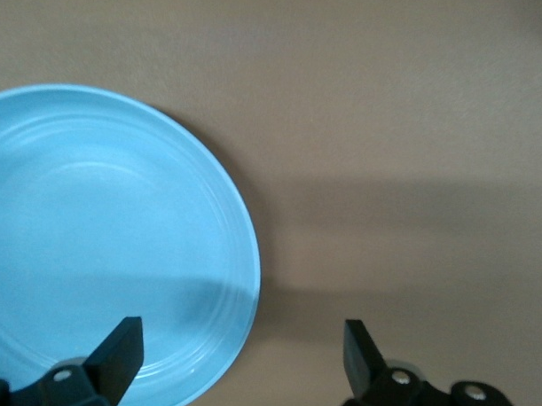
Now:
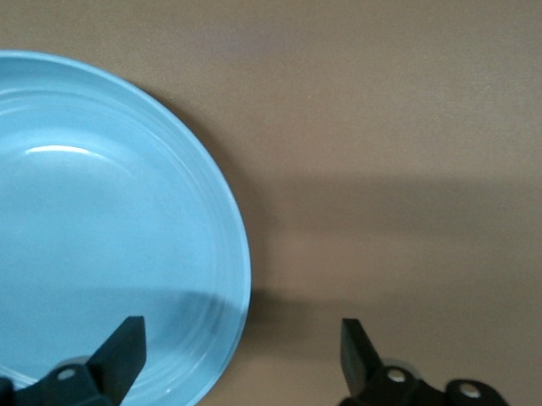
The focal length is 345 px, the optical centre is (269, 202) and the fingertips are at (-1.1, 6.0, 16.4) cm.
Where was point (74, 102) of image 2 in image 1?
[108, 125]
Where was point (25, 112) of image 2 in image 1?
[66, 133]
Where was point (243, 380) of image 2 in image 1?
[256, 361]
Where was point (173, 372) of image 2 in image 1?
[195, 354]
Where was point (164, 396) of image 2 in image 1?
[187, 376]
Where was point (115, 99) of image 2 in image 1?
[142, 121]
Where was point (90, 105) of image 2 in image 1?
[121, 127]
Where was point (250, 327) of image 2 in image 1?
[262, 312]
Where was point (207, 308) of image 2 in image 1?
[221, 296]
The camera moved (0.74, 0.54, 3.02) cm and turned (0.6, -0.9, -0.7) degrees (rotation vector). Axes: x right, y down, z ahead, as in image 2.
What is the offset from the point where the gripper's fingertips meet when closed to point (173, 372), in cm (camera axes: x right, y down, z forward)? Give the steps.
In image 1: (195, 354)
Lens distortion: small
With the camera's turn undone = (195, 354) rotated by (-0.6, 0.9, 0.7) degrees = (198, 357)
Parallax in x = 198 - 173 = 25 px
Pixels from centre = 198 - 269 = -71 px
Depth = (focal length * move right - pixels from centre * move ahead) / parallax = (345 * 0.74 - (-71) * 3.02) / 25 = (255.3 - (-214.42)) / 25 = 469.72 / 25 = 18.8 cm
Right of the camera ~ -5.3 cm
Down from the camera ~ 9.4 cm
From the fingertips = (right, down, depth) - fingertips = (-5.3, 9.4, 18.8) - (-1.1, 6.0, 16.4) = (-4.2, 3.4, 2.4) cm
Between the fingers? no
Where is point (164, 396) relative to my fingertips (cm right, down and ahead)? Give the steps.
In image 1: (187, 376)
Lens distortion: small
With the camera's turn undone = (187, 376) rotated by (-0.6, 0.9, 0.7) degrees = (190, 379)
Parallax in x = 190 - 164 = 26 px
Pixels from centre = 190 - 269 = -79 px
Depth = (focal length * move right - pixels from centre * move ahead) / parallax = (345 * 0.74 - (-79) * 3.02) / 26 = (255.3 - (-238.58)) / 26 = 493.88 / 26 = 19.0 cm
Right of the camera = (x - centre x) * depth / focal length = (164 - 269) * 19.0 / 345 = -5.8 cm
Down from the camera = (y - centre y) * depth / focal length = (396 - 202) * 19.0 / 345 = 10.7 cm
From the fingertips = (right, down, depth) - fingertips = (-5.8, 10.7, 19.0) - (-1.1, 6.0, 16.4) = (-4.7, 4.7, 2.6) cm
Between the fingers? no
